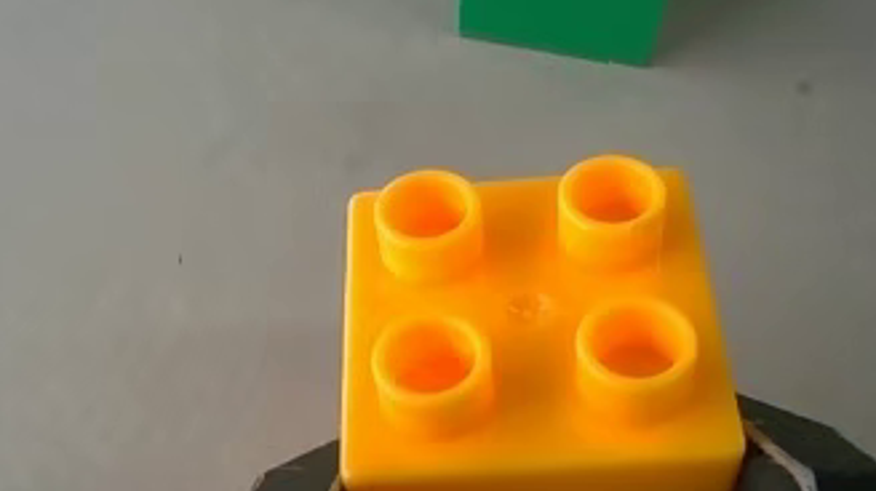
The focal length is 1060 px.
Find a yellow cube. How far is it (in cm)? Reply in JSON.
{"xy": [540, 420], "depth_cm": 8.6}
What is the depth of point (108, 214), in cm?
14.8
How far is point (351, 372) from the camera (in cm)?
9.2
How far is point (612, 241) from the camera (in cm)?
9.1
